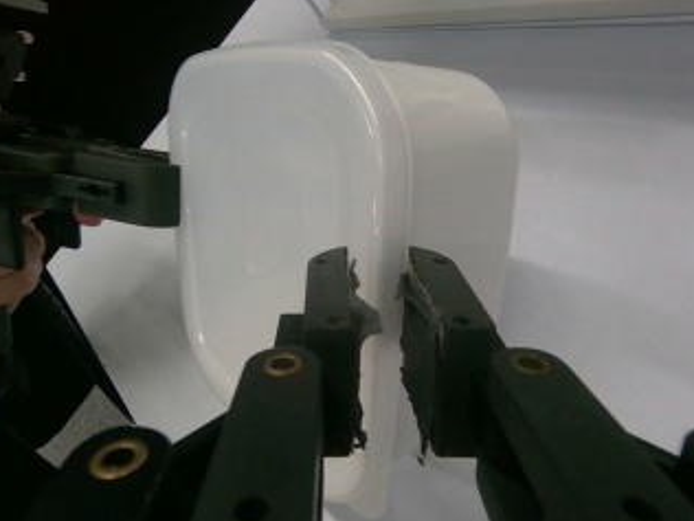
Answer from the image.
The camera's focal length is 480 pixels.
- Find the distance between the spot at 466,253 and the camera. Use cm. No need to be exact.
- 14 centimetres
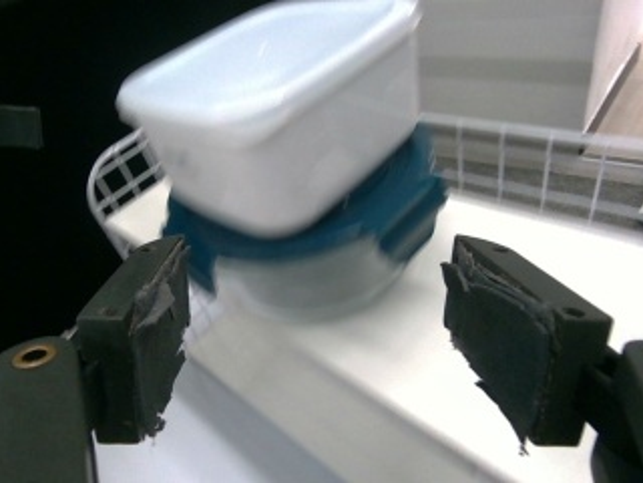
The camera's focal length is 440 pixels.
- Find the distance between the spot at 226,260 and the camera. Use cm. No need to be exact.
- 20 centimetres
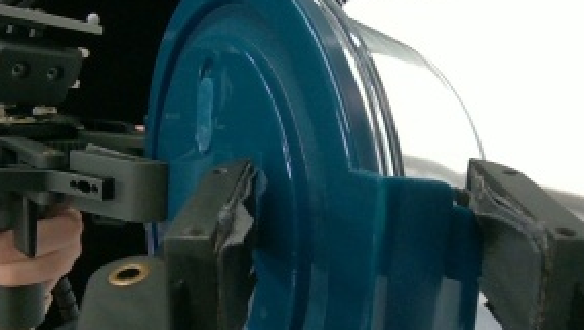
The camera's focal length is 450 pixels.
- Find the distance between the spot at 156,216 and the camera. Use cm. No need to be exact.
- 18 centimetres
